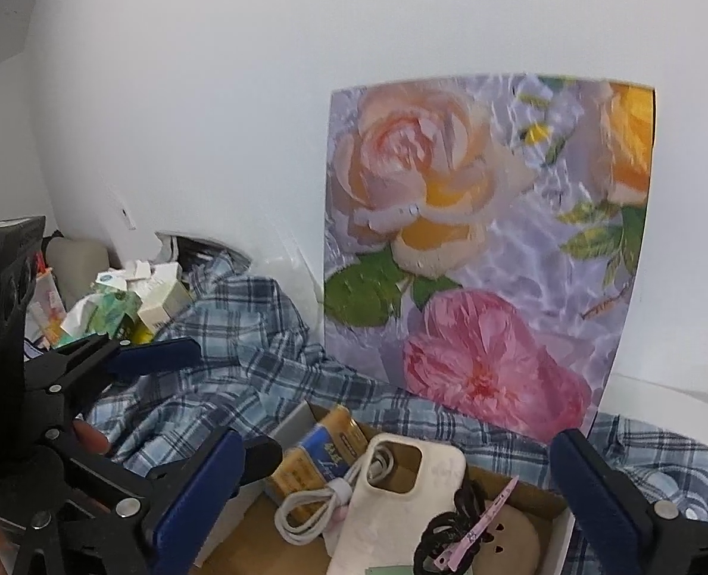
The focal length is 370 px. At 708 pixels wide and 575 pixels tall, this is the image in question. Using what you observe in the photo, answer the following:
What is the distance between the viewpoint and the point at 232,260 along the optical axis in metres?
0.544

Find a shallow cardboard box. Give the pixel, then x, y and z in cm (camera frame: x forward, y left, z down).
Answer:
(551, 552), at (16.7, -12.6, 17.2)

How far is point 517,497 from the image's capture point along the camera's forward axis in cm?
21.0

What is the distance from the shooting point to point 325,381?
1.200ft

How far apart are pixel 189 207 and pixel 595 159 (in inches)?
26.66

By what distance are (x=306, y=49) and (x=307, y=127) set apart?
99mm

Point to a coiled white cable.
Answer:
(305, 511)

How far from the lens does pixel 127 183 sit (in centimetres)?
81.5

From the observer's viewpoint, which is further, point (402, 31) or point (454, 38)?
point (402, 31)

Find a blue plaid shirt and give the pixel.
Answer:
[252,344]

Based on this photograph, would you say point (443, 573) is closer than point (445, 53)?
Yes

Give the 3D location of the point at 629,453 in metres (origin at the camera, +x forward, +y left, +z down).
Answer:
(0.219, -0.229, 0.135)

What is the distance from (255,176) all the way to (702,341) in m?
0.594

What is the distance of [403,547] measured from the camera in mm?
191

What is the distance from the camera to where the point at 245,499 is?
0.257 meters

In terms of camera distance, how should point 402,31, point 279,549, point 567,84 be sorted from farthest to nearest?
point 402,31 → point 279,549 → point 567,84

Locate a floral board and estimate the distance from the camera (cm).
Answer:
[485,254], 27.3 cm

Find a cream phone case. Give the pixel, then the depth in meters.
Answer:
[384, 528], 0.203 meters

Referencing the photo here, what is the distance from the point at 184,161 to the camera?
0.603 metres

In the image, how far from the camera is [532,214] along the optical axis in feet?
0.793

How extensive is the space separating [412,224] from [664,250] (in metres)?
0.234

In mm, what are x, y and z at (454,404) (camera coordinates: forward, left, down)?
(318, -92, 108)
